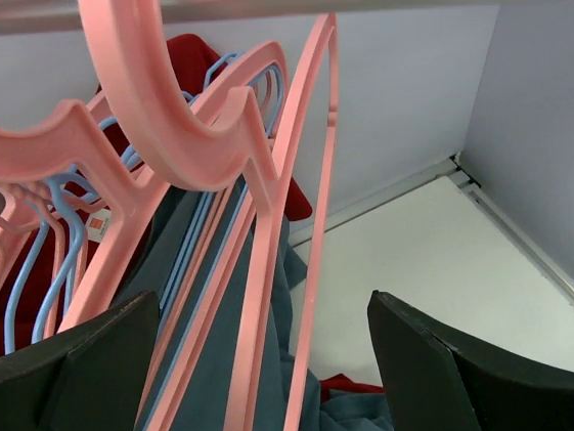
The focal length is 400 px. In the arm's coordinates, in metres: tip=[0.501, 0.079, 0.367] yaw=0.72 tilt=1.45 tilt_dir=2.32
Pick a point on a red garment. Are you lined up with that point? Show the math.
Red garment: pixel (339, 383)
Spot straight below the gripper: (329, 426)
Error right in the picture ≈ 0.010 m
Error up in the picture ≈ 0.052 m
Picture right, in the arm's axes = (cos(yaw), sin(yaw)) = (cos(0.72), sin(0.72)) = (0.752, 0.659)
Picture up, in the arm's axes = (-sin(yaw), cos(yaw)) = (-0.659, 0.752)
Move = error right * picture right + error up * picture up = 0.010 * (0.752, 0.659) + 0.052 * (-0.659, 0.752) = (-0.027, 0.046) m
Target = tip + move = (0.501, 0.079) + (-0.027, 0.046) = (0.474, 0.125) m
Distance to move = sqrt((-0.027)^2 + 0.046^2) = 0.053 m
Lined up (within 0.02 m)? 0.053 >= 0.02, so no
